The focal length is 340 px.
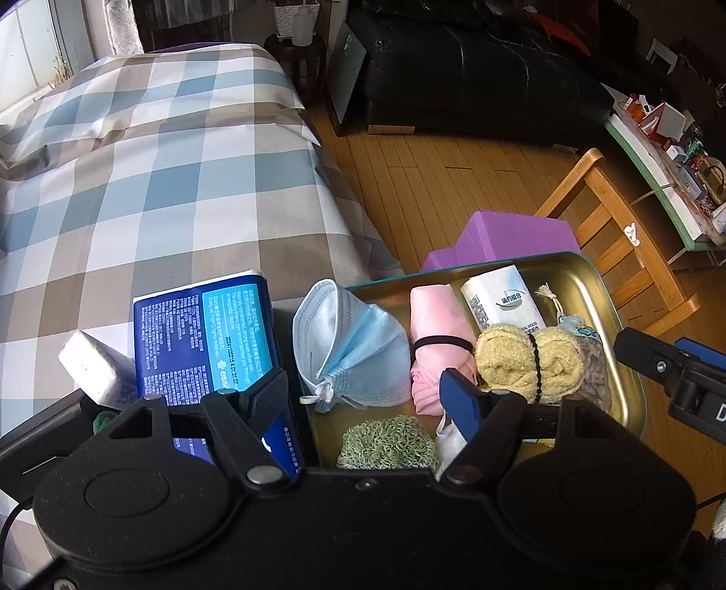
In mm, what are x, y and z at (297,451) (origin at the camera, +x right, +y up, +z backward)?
(-37, -83, -166)

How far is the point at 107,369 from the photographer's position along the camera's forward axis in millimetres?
150

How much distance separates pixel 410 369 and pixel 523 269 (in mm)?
150

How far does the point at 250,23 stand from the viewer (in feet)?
2.416

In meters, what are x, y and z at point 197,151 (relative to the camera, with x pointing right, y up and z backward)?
(-0.193, 0.166, -0.327)

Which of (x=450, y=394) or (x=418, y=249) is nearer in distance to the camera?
(x=450, y=394)

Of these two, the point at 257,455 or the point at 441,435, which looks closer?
the point at 257,455

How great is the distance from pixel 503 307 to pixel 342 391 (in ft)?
0.478

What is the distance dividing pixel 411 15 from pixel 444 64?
20.7cm

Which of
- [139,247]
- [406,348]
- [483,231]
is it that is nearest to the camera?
[406,348]

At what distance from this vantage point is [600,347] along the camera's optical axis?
0.775 feet

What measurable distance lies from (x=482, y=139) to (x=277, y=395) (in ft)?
3.932

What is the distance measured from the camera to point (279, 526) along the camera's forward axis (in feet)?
0.153

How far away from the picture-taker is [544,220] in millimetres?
359

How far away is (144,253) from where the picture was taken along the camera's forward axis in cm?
26.4

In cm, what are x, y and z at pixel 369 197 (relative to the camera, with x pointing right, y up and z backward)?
(0.7, 25.5, -84.8)

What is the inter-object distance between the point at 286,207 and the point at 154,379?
0.657 ft

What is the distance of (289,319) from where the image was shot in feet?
0.823

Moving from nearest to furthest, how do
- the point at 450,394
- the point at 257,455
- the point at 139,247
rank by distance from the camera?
the point at 257,455 → the point at 450,394 → the point at 139,247

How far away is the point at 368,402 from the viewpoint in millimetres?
213

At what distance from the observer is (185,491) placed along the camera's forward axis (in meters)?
0.049

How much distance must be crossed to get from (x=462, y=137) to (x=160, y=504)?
1217mm

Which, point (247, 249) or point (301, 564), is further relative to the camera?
point (247, 249)
